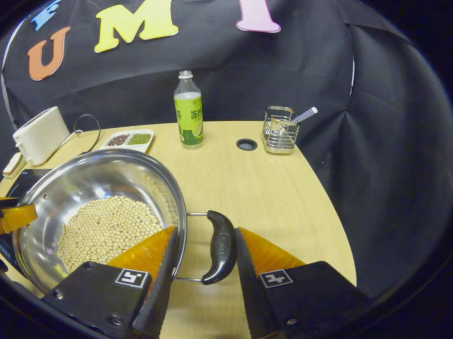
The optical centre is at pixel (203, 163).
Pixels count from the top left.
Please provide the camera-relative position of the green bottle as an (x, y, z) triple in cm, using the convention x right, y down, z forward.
[-3.7, -17.7, 35.0]
